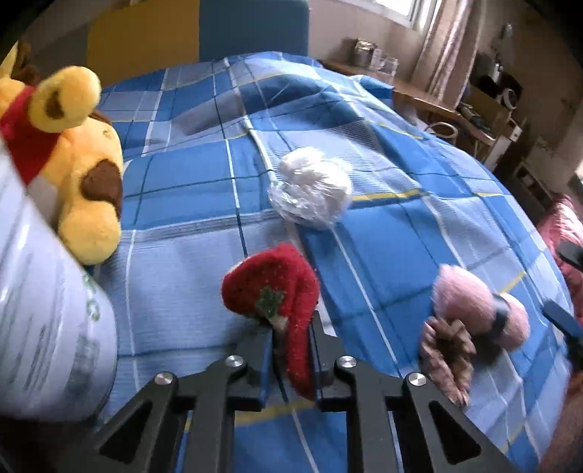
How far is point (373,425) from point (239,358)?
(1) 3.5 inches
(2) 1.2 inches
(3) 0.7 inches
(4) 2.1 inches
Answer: 4
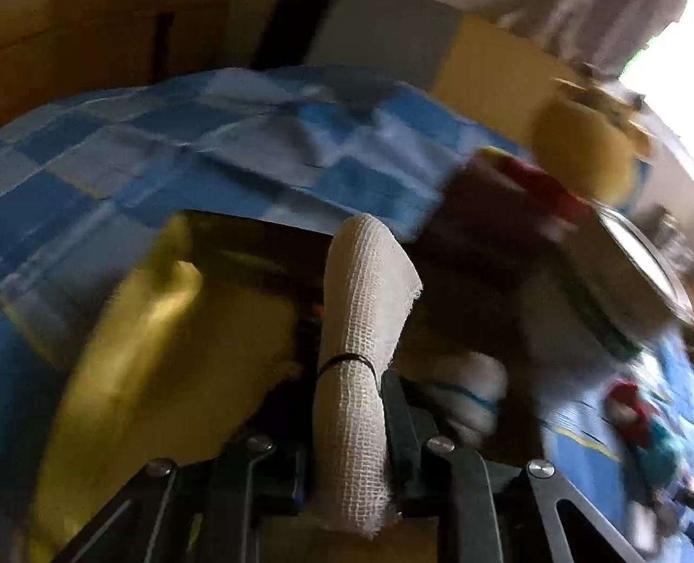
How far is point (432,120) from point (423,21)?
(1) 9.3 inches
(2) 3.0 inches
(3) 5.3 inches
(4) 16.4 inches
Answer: 4
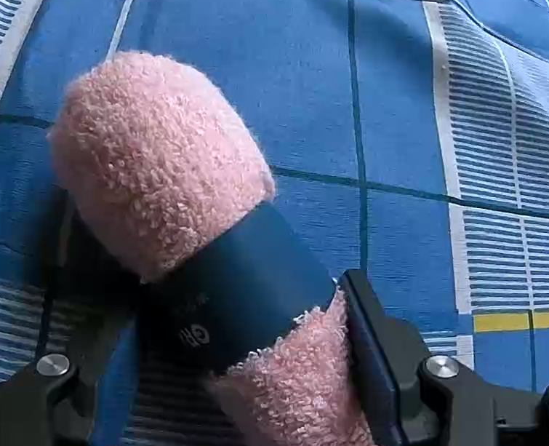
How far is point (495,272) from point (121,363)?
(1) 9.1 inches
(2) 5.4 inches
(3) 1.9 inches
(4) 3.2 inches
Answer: 2
